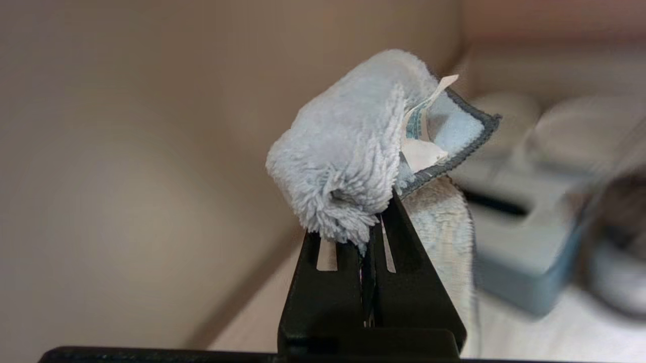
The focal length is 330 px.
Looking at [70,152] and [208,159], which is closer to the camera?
[70,152]

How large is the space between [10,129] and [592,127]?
1.415ft

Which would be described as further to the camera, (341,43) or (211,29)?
(341,43)

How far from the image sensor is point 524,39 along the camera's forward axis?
1.111 feet

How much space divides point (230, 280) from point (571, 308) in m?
0.304

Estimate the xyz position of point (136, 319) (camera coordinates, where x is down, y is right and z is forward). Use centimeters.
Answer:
(8.8, -12.5, 21.7)

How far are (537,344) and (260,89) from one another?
31.9 centimetres

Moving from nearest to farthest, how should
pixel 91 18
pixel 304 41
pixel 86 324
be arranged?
pixel 91 18, pixel 86 324, pixel 304 41

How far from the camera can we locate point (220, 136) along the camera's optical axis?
223mm

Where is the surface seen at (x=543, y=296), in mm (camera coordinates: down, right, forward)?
(93, 185, 277)

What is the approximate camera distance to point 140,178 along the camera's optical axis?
19.6cm

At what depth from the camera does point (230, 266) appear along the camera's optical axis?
0.256 m

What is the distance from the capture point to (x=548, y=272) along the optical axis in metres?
0.249

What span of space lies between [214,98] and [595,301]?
14.29 inches

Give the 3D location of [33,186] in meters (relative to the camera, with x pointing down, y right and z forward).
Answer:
(0.000, -0.147, 0.164)

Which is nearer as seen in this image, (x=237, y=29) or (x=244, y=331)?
(x=237, y=29)

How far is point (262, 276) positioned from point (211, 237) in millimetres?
60

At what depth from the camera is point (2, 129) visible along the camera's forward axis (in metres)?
0.152

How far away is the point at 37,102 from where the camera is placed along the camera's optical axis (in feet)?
0.514

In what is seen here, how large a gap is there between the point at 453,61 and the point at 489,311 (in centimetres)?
27.4

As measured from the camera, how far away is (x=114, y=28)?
0.169m

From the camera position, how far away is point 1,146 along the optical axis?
153 mm

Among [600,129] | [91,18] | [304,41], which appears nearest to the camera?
[91,18]
